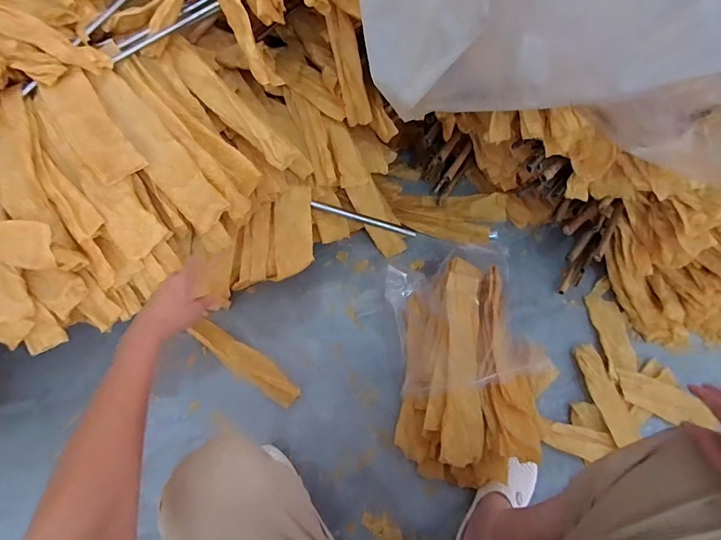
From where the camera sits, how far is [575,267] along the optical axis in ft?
2.98

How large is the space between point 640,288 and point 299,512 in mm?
869

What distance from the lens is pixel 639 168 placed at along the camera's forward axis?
721mm

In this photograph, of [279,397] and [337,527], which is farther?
[279,397]

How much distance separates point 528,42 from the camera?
0.51 meters

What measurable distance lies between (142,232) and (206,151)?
17.7 cm

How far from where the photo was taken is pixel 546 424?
783 millimetres

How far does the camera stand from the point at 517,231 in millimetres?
1033

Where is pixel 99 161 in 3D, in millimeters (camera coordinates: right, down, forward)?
(-404, -167, 600)

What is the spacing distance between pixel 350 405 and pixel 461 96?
612mm

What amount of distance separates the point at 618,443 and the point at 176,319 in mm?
832

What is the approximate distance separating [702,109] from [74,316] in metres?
1.02

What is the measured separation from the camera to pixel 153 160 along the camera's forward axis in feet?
2.09

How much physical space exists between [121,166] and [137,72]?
19.0 cm

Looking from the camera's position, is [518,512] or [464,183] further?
[464,183]

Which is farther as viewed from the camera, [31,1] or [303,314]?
[303,314]

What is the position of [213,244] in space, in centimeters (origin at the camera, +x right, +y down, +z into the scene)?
(-26.2, -4.6, 69.0)

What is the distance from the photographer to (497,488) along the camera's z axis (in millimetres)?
680

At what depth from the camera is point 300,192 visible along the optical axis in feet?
2.72

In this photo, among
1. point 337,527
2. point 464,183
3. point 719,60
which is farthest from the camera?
point 464,183

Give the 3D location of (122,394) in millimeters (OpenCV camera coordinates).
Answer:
(-211, 110, 344)

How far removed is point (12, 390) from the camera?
0.83 m

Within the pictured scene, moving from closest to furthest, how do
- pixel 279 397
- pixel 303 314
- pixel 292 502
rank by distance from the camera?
pixel 292 502, pixel 279 397, pixel 303 314
